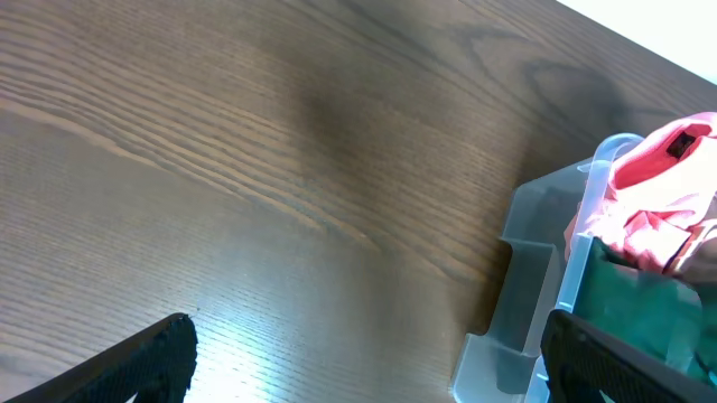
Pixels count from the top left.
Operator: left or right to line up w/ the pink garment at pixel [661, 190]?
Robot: right
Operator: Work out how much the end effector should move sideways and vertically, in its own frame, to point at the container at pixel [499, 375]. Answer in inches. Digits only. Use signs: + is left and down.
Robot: (-4.8, 8.0)
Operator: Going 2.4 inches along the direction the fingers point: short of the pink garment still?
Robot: Yes
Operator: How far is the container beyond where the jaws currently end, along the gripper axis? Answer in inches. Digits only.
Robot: 5.8
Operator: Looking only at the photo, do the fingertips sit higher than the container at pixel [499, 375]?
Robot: Yes
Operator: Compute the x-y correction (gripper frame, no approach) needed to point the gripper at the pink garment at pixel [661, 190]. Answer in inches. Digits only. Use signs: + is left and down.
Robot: (-8.0, 1.1)
